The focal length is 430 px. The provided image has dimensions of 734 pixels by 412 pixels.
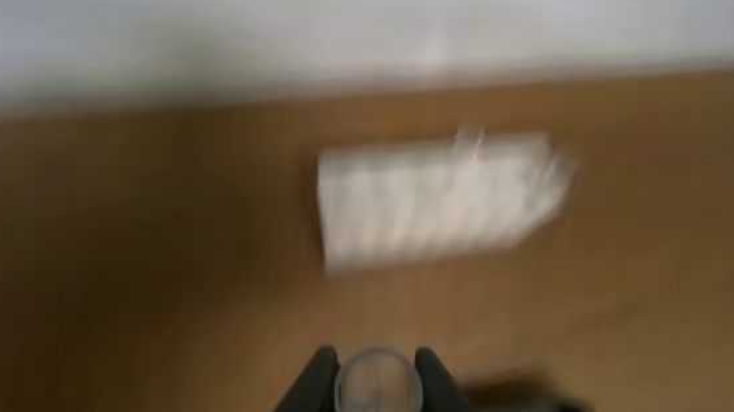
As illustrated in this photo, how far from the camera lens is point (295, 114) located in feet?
1.431

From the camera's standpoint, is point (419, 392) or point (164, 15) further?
point (164, 15)

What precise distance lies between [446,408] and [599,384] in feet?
1.185

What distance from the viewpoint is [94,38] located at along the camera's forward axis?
359 mm

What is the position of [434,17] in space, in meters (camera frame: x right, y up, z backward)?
(0.061, 0.169, -0.386)

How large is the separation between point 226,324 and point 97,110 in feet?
0.821

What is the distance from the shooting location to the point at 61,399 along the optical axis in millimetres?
323

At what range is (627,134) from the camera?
461mm

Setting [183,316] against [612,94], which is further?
[612,94]

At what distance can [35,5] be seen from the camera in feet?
1.062

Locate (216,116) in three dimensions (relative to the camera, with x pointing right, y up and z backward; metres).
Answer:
(-0.149, 0.088, -0.428)

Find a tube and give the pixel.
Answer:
(381,396)

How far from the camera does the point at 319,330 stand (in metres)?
0.357

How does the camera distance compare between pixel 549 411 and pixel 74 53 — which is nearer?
pixel 549 411

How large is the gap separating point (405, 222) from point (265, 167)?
0.508 ft

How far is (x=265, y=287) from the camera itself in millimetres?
367

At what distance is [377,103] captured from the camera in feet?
1.473

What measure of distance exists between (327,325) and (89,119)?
0.995 ft
